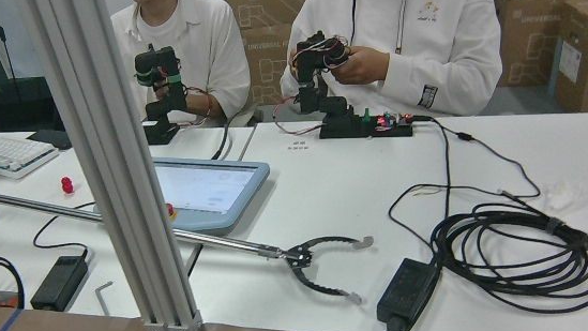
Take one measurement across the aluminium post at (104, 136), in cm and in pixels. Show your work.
Physical span ≈ 6.4 cm
Opposite edges: (74, 148), (140, 124)
Span in pixels = √((140 − 74)² + (148 − 124)²) = 70 px
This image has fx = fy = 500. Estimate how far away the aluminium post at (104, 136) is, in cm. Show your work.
Distance = focal length × physical span / span in pixels = 500 × 6.4 / 70 = 45.7 cm
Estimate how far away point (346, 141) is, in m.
1.075
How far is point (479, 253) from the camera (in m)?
0.733
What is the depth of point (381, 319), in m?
0.653
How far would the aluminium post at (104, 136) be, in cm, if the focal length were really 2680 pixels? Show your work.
Distance = focal length × physical span / span in pixels = 2680 × 6.4 / 70 = 245.0 cm
